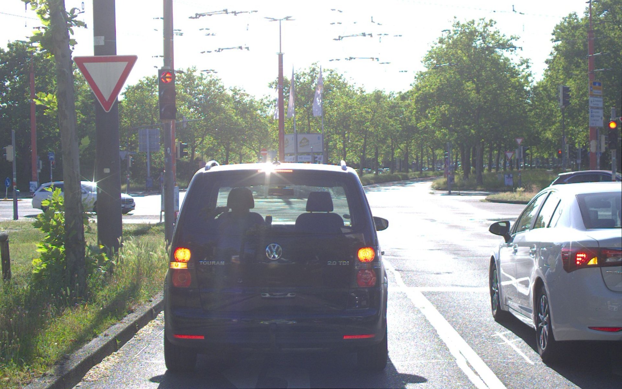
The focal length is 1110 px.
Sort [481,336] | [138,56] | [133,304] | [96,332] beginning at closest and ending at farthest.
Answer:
[96,332] → [481,336] → [133,304] → [138,56]

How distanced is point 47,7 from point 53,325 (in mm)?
4461

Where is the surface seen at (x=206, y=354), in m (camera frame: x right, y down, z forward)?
(-0.77, 1.22, 8.34)

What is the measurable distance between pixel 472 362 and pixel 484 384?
0.83 metres

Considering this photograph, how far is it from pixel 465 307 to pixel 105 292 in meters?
4.15

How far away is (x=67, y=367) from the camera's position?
8.21 metres

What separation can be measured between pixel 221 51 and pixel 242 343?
26.0 meters

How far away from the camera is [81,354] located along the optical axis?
8657 mm

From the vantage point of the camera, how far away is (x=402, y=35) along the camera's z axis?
40.8 metres

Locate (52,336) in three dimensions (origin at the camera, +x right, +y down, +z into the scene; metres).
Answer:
(-2.08, 1.18, 9.02)

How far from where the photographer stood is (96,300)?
12055 mm

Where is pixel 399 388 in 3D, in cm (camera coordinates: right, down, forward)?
(66, 143, 809)

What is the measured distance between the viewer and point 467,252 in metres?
23.1

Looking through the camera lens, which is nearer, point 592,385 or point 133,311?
point 592,385

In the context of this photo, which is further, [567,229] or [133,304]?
[133,304]

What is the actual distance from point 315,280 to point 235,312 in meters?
0.62

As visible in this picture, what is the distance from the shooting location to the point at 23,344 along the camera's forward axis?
8011 millimetres

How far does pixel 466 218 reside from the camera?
39986 mm

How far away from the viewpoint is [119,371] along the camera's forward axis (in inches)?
340

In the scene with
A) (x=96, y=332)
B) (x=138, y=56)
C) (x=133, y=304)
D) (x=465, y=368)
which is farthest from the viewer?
(x=138, y=56)

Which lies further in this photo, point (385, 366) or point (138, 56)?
point (138, 56)

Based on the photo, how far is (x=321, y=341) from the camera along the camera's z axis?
26.0 ft

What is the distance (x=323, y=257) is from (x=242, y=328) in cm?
77
